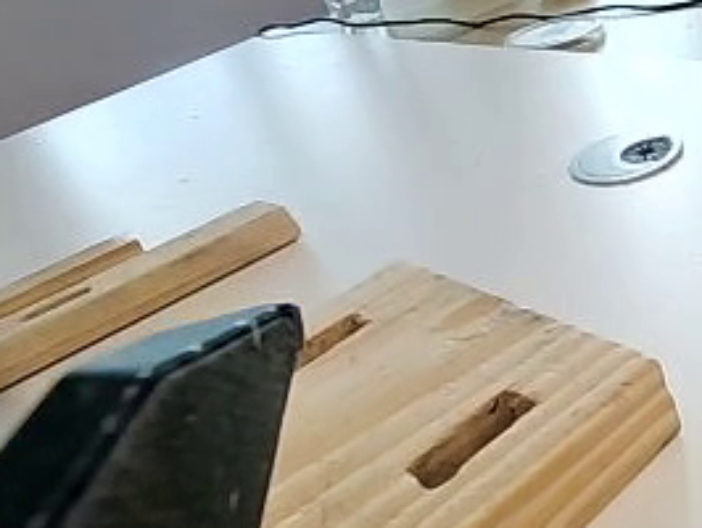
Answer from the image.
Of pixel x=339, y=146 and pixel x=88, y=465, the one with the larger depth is pixel x=339, y=146.
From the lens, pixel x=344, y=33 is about 92.1 cm away.
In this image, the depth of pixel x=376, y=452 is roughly 21.2 cm.
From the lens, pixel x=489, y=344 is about 23.9 cm away.
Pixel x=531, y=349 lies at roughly 23.0 cm from the camera.
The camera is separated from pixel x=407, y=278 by 29.8 cm.
